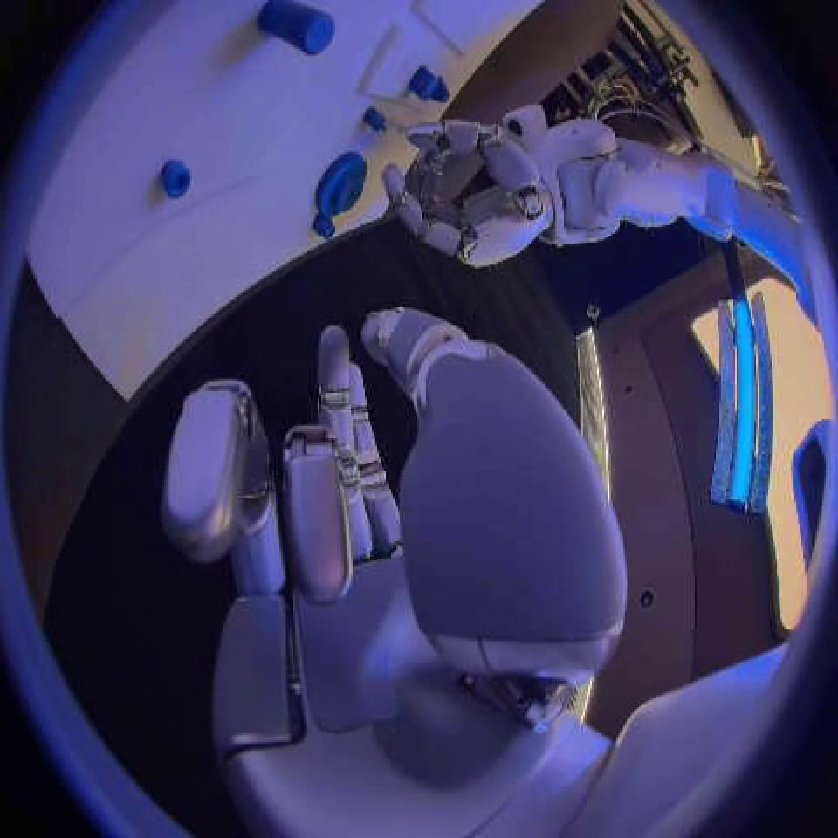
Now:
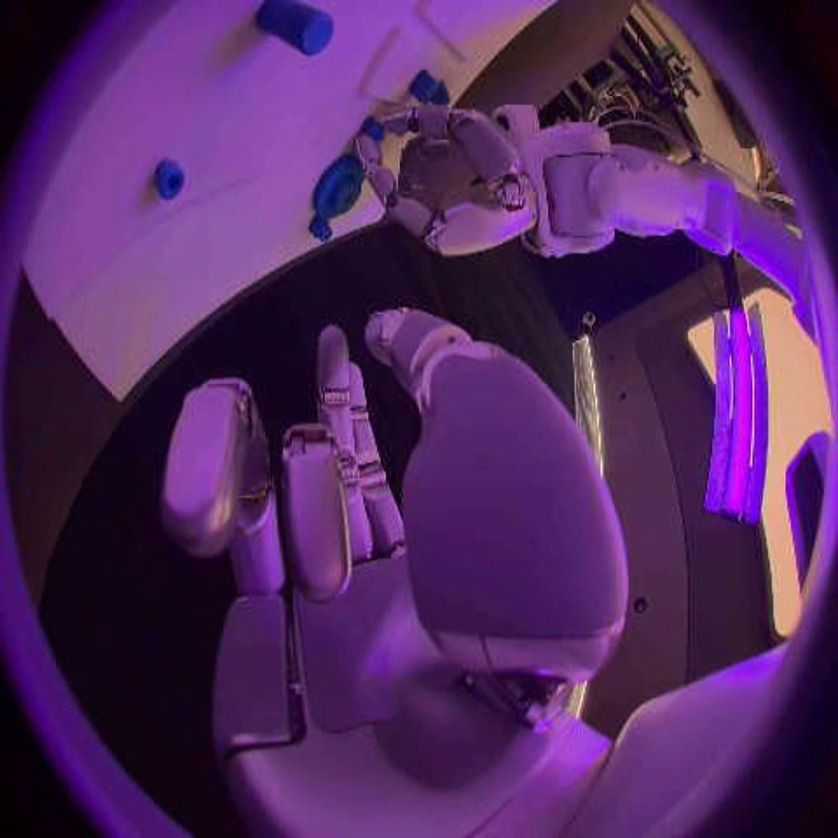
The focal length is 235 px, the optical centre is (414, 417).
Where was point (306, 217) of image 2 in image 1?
[309, 216]
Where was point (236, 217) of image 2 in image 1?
[240, 217]
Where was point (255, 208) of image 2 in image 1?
[258, 208]
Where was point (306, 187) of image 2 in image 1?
[309, 186]
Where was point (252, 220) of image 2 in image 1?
[255, 220]
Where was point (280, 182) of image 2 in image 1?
[282, 181]
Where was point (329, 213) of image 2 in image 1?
[331, 212]
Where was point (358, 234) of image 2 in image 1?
[359, 232]
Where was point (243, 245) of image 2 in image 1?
[247, 245]
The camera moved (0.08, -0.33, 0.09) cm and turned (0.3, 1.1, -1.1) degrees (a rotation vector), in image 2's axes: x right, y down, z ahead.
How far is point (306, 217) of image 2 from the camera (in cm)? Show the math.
Match in image 1: (309, 216)
Lens distortion: too large to triangulate
Depth by eye: about 18.6 cm
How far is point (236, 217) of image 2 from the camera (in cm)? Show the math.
Match in image 1: (240, 217)
Lens distortion: too large to triangulate
Depth by eye: about 11.4 cm
